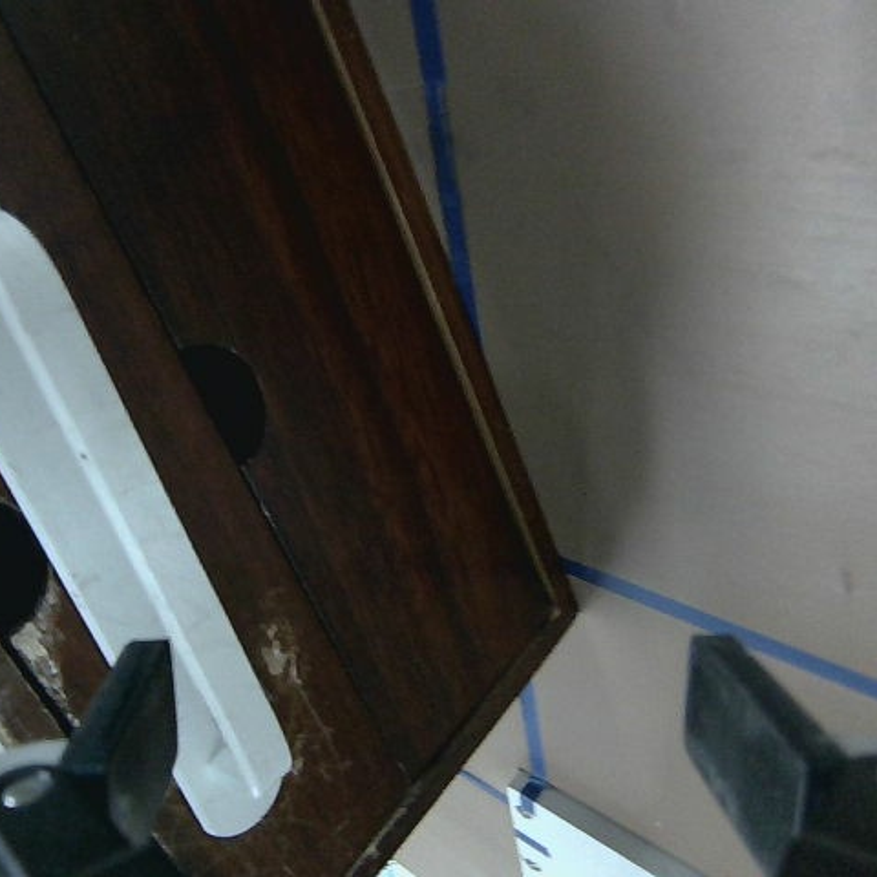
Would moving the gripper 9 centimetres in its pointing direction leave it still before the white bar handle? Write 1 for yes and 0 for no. 0
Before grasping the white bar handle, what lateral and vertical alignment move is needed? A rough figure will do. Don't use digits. Left by eight centimetres, up by three centimetres
